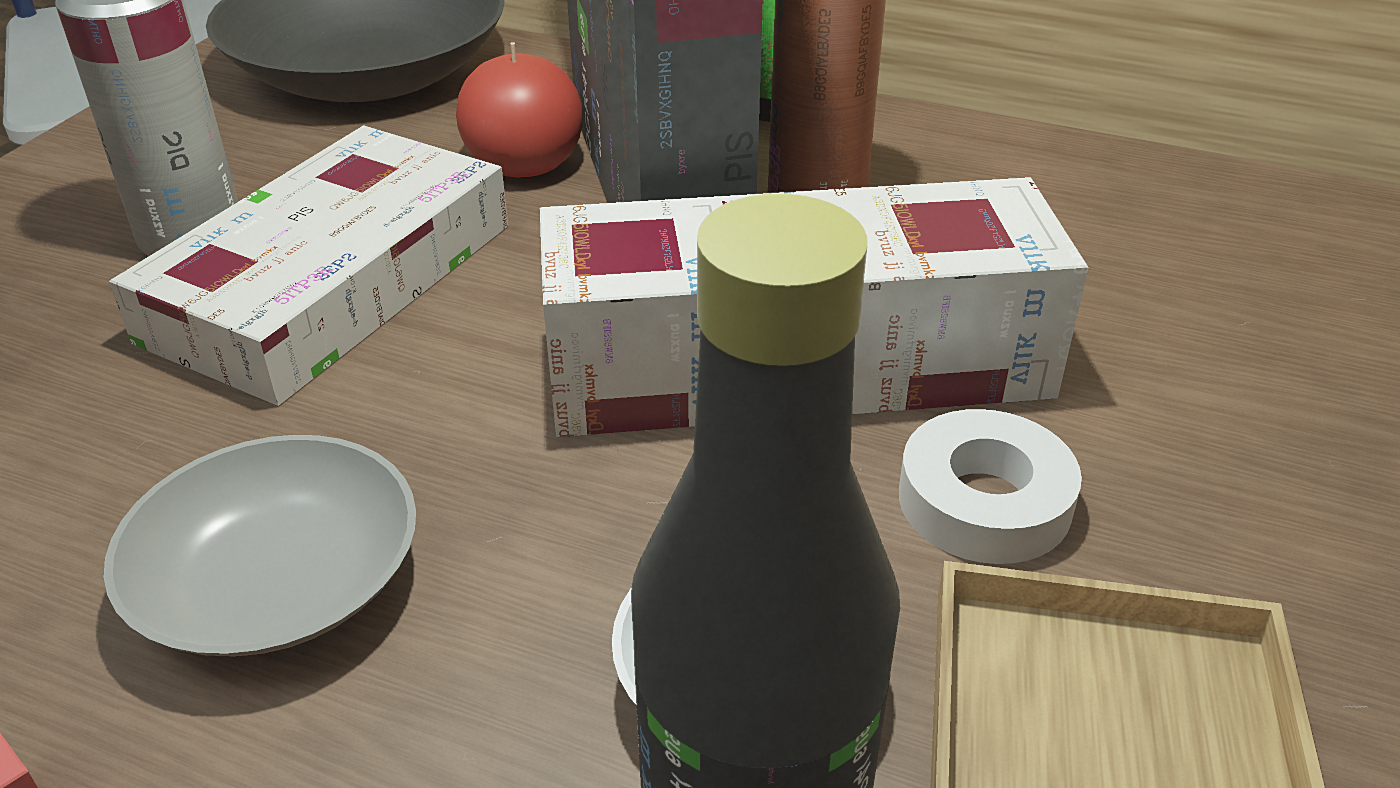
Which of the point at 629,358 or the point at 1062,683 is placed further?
the point at 629,358

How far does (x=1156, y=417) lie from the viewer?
0.537 metres

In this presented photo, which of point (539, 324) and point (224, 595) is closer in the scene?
point (224, 595)

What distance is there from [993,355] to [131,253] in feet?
1.417

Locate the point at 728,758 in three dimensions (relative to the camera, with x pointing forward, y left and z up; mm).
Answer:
(270, -6, -79)

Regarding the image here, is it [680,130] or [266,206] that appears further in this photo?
[266,206]

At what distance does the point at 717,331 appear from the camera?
22.1 centimetres

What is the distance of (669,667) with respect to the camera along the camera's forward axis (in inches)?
10.34

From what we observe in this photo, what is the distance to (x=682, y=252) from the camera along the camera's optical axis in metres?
0.510

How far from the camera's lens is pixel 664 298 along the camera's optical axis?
1.601ft

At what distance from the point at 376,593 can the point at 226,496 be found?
9.4 cm

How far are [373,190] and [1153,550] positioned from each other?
39.5 cm

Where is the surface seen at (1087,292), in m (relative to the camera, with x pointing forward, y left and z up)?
(0.610, -0.189, 0.050)

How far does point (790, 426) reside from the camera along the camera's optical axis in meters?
0.229

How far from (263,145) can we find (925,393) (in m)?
0.424

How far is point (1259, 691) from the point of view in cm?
42.3

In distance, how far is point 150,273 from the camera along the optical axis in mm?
558
